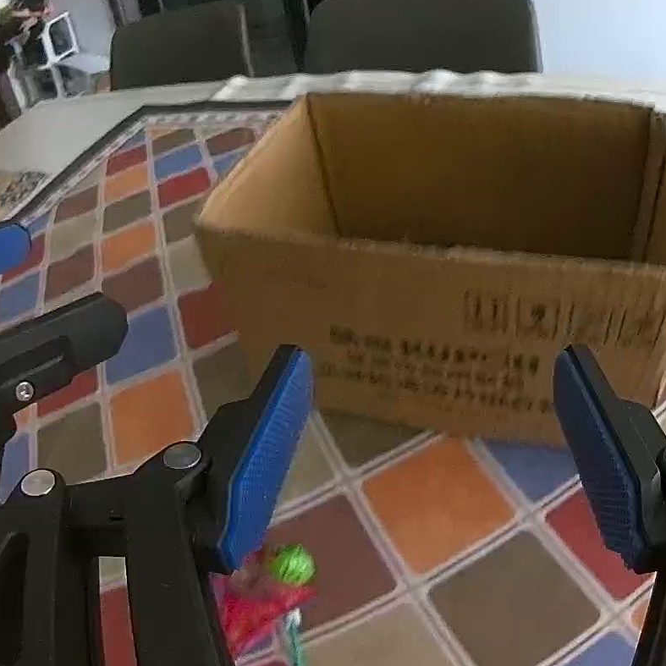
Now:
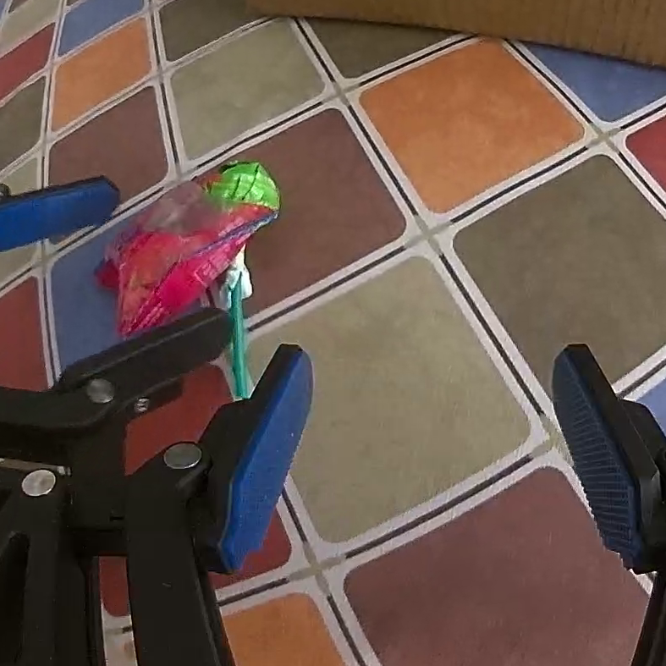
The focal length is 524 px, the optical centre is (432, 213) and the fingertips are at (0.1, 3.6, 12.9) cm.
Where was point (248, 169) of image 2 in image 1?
[294, 552]
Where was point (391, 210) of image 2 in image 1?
[386, 572]
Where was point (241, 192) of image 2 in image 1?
[290, 570]
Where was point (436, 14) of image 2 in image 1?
[413, 421]
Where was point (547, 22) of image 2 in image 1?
[492, 429]
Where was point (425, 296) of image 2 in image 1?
[410, 628]
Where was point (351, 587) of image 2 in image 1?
out of view
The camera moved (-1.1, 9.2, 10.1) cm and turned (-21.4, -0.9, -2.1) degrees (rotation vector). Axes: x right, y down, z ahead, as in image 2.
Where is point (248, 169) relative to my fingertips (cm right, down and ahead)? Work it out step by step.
In image 1: (294, 552)
Lens distortion: too large to triangulate
Depth ≈ 16.2 cm
Right of the camera ≈ -6.0 cm
Down from the camera ≈ -1.5 cm
Offset = (right, down, depth) - fingertips = (-6.0, -1.5, 16.2) - (0.1, 3.6, 12.9) = (-6.1, -5.1, 3.3) cm
Would closing now pinch that exact spot? no
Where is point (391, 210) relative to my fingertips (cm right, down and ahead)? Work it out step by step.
In image 1: (386, 572)
Lens distortion: too large to triangulate
Depth ≈ 17.5 cm
Right of the camera = (x - centre x) × depth / focal length = (391 - 432) × 17.5 / 524 = -1.4 cm
Down from the camera = (y - centre y) × depth / focal length = (210 - 213) × 17.5 / 524 = -0.1 cm
Offset = (right, down, depth) - fingertips = (-1.4, -0.1, 17.5) - (0.1, 3.6, 12.9) = (-1.5, -3.7, 4.6) cm
Would closing now pinch that exact spot? no
